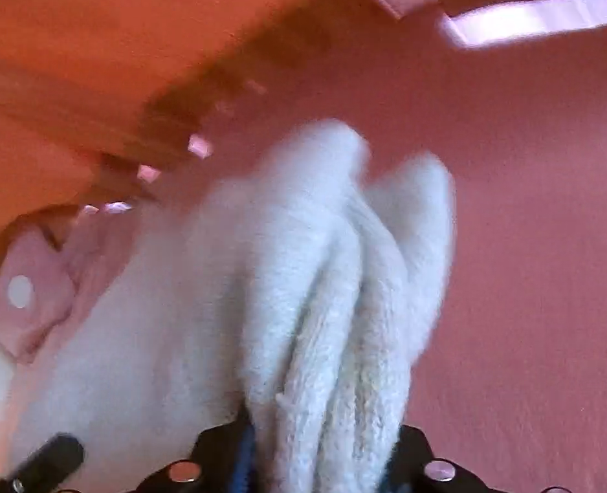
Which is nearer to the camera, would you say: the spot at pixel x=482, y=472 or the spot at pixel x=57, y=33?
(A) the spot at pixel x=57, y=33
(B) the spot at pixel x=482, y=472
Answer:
B
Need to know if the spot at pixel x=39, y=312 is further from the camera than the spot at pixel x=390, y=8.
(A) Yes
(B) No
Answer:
A
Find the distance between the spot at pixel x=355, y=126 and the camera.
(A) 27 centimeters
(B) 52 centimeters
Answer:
A
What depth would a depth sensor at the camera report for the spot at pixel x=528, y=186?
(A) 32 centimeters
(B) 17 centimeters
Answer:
B
